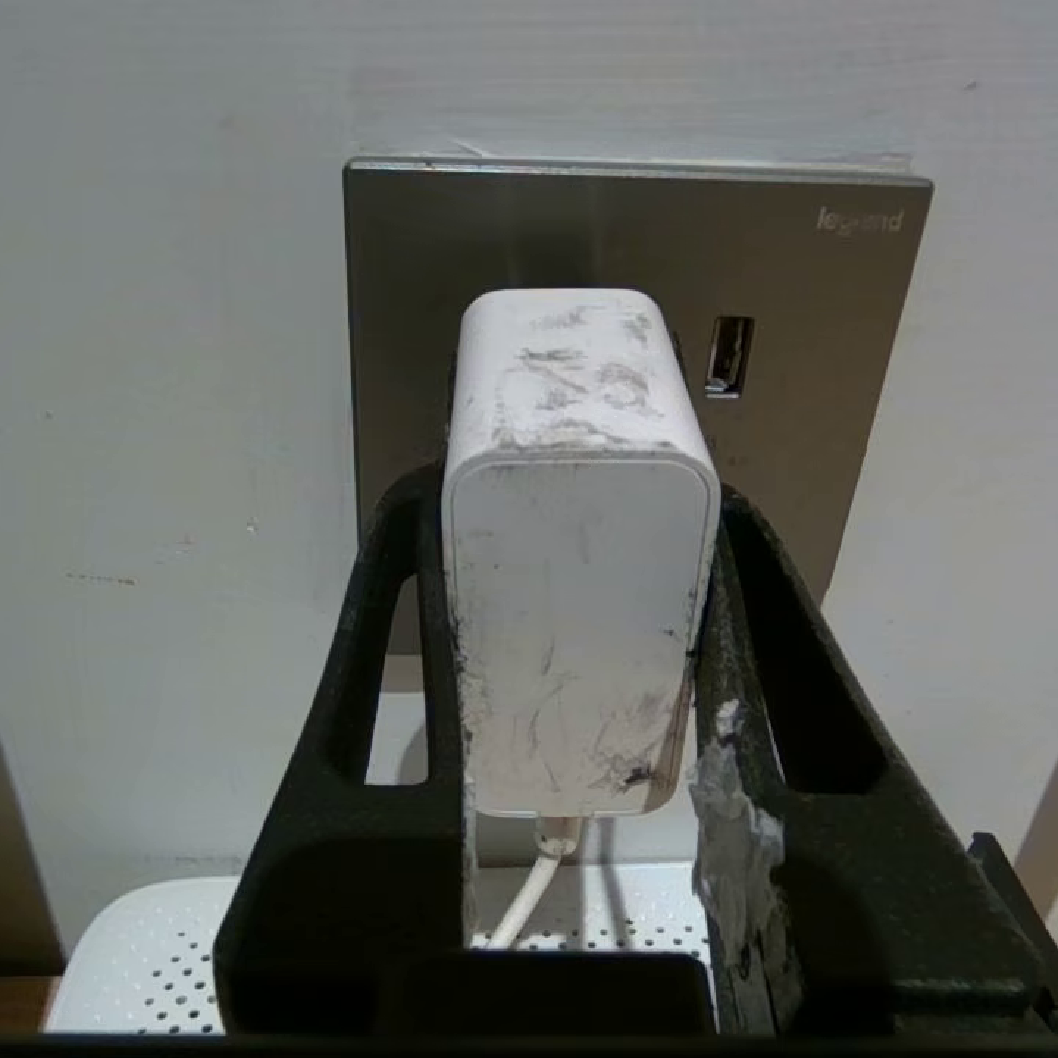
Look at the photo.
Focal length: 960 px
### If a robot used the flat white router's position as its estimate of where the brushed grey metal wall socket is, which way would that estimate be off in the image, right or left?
Left

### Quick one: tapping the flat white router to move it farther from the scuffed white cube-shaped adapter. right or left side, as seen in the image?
Right

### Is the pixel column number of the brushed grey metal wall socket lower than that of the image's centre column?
No

